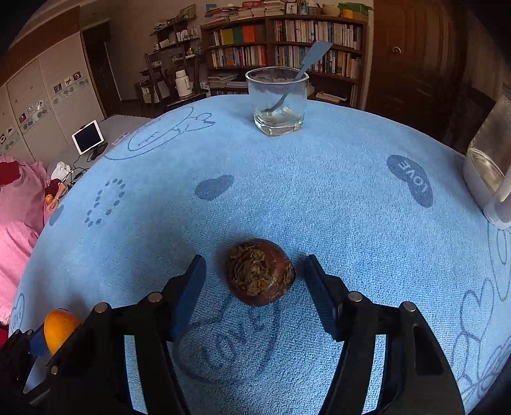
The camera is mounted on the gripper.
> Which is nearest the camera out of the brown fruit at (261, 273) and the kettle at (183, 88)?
brown fruit
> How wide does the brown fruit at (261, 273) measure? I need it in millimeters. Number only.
38
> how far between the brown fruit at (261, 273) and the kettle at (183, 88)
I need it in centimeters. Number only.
179.3
